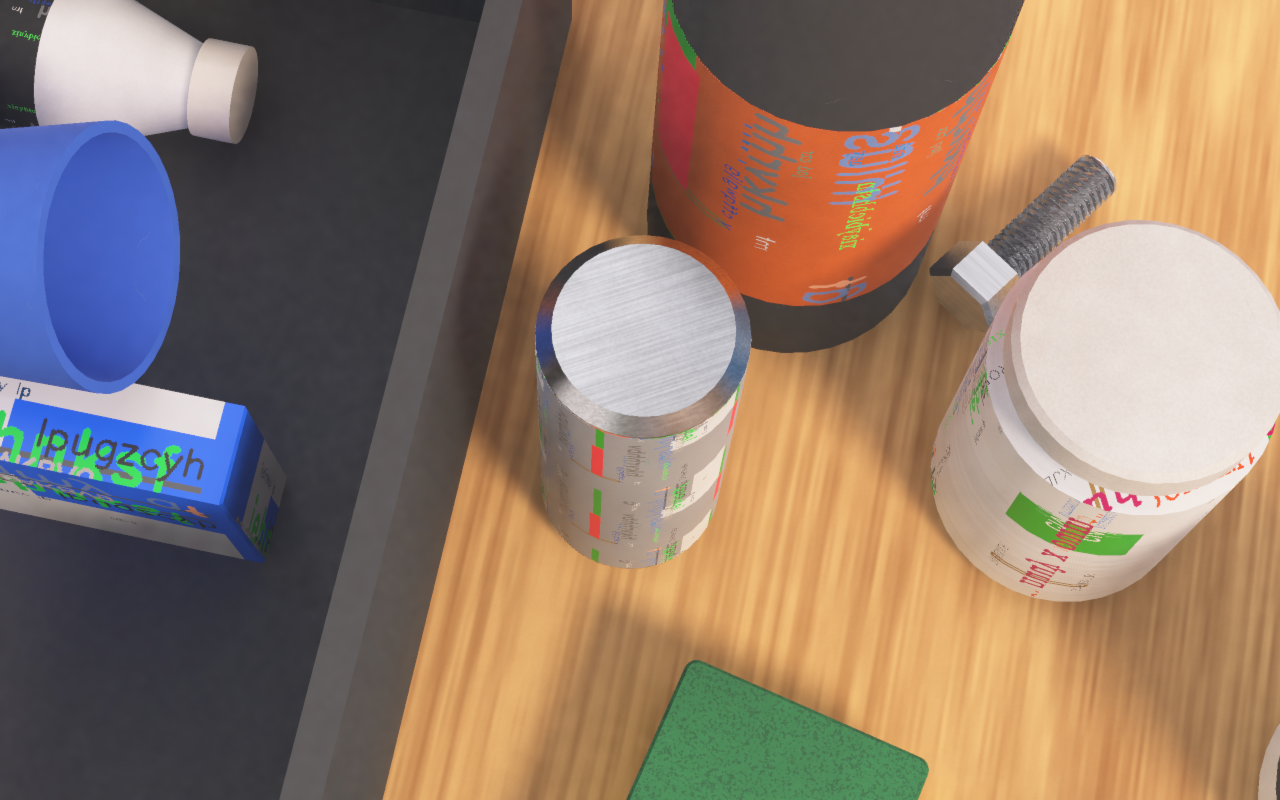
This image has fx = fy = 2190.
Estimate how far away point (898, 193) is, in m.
0.573
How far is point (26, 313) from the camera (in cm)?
52.4
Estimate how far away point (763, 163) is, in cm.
55.6
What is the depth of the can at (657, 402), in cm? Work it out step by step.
Physical span ≈ 5.1 cm
Opposite edges: (538, 402), (739, 402)
Span in the image = 739 − 538 = 201 px
Depth = focal length × physical span / span in the image = 2190 × 5.1 / 201 = 55.6 cm
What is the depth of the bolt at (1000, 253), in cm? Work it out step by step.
Physical span ≈ 6.7 cm
Opposite edges: (948, 310), (1091, 155)
Span in the image = √((1091 − 948)² + (310 − 155)²) = 211 px
Depth = focal length × physical span / span in the image = 2190 × 6.7 / 211 = 69.5 cm
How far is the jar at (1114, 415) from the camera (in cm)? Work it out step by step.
Physical span ≈ 7.4 cm
Opposite edges: (979, 347), (1240, 479)
Span in the image = √((1240 − 979)² + (479 − 347)²) = 292 px
Depth = focal length × physical span / span in the image = 2190 × 7.4 / 292 = 55.5 cm
